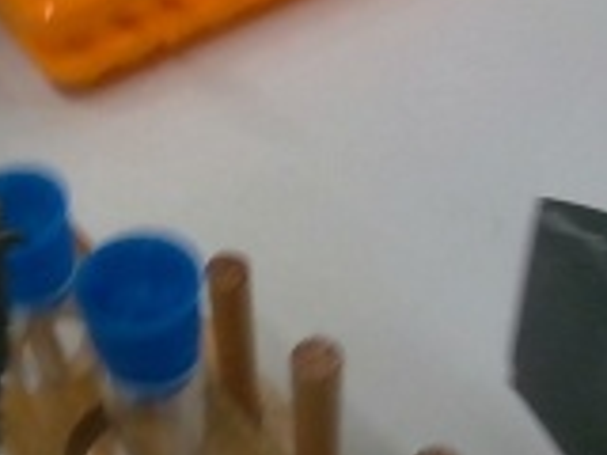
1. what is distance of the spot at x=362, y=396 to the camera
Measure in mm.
Depth: 236mm.
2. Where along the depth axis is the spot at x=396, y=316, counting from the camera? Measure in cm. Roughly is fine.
Around 25cm.
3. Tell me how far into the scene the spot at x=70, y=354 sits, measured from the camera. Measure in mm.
Estimated at 133mm.
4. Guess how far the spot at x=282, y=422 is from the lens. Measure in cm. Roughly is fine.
I'd estimate 21cm.
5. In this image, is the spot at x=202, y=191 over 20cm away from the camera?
Yep.
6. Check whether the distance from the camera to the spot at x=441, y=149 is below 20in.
Yep.
